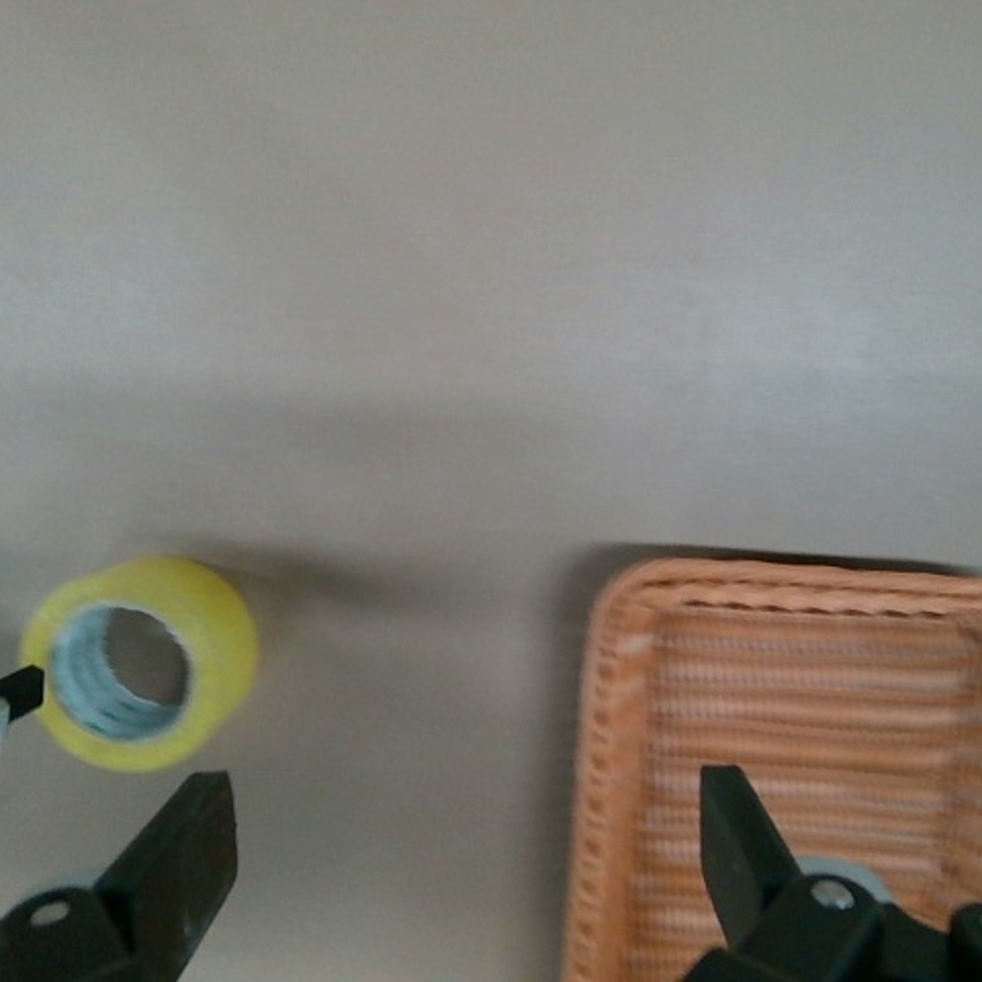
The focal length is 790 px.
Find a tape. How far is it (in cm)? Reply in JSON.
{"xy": [209, 614], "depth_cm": 41.1}
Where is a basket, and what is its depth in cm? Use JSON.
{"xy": [843, 717], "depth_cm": 43.1}
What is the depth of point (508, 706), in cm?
43.9
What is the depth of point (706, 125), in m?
0.40
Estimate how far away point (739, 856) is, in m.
0.12
